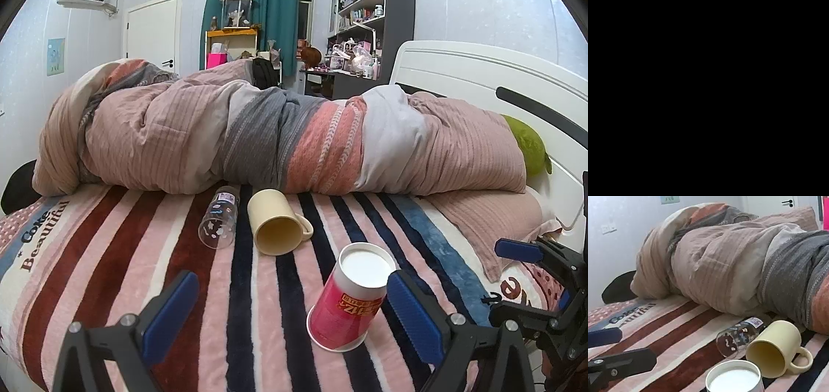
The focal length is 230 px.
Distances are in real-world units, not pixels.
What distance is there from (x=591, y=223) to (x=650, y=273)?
5.784ft

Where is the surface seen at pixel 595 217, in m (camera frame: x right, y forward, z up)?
(-1.208, 2.115, 0.875)

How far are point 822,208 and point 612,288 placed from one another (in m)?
2.45

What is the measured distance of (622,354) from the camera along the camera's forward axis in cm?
15.6

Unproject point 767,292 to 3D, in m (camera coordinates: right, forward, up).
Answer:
(0.135, 0.518, 0.005)

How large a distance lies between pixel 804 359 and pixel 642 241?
2.44m

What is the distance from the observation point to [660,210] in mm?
2616

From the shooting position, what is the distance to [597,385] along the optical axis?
0.409 ft

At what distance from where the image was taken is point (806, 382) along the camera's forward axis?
333mm

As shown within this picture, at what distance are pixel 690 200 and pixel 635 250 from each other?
101.7 centimetres

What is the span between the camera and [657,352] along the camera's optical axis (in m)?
0.54

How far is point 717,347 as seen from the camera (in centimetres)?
50.6

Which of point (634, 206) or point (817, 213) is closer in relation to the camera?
point (634, 206)

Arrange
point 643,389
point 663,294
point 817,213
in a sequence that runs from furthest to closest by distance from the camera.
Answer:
1. point 817,213
2. point 663,294
3. point 643,389

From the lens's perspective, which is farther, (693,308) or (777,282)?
(693,308)

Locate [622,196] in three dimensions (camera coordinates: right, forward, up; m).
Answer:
(-0.995, 2.280, 1.147)

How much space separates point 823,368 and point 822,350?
0.07 m

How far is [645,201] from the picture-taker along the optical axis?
2.47 metres

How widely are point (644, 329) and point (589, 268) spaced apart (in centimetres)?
182.1

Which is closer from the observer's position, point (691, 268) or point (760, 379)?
point (760, 379)

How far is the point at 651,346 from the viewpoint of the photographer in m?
0.58

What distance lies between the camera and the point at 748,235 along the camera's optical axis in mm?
538

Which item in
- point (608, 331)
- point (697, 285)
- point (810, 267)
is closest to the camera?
point (608, 331)
